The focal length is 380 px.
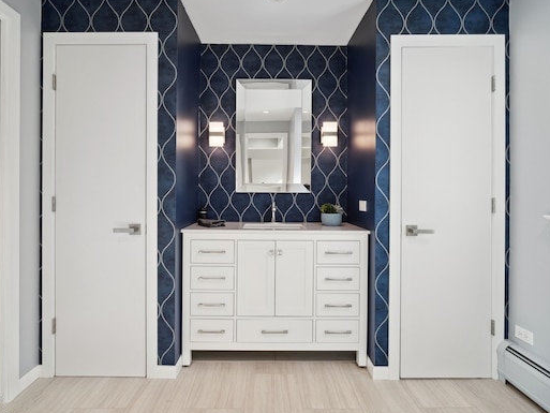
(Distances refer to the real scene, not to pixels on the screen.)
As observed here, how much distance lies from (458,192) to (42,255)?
287 centimetres

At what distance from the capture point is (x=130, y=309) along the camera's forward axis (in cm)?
260

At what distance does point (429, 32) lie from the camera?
262 cm

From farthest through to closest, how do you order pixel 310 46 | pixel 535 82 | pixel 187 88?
pixel 310 46 → pixel 187 88 → pixel 535 82

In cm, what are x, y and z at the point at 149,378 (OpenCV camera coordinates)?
(-85, 116, 260)

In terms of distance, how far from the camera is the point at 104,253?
2.59m

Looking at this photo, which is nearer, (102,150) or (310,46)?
(102,150)

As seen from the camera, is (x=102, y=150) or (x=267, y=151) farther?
(x=267, y=151)

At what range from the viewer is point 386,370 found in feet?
8.70

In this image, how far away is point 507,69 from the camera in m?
2.65

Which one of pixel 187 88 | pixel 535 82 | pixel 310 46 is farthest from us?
pixel 310 46

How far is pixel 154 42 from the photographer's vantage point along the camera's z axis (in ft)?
8.41

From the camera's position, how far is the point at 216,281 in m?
2.81

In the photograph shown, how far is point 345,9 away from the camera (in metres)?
2.79

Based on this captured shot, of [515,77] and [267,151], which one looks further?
[267,151]

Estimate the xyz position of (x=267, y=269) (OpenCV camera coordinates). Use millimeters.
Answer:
(-58, 464, 2828)

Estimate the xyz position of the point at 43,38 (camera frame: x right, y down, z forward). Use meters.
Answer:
(-1.60, -1.16, 2.56)

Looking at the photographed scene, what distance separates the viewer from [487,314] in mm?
2664

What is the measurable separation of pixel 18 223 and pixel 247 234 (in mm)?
1470

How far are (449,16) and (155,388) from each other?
3.17 meters

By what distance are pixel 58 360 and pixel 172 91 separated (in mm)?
2003

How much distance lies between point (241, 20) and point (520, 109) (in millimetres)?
2087

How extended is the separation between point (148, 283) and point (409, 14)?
8.39 feet
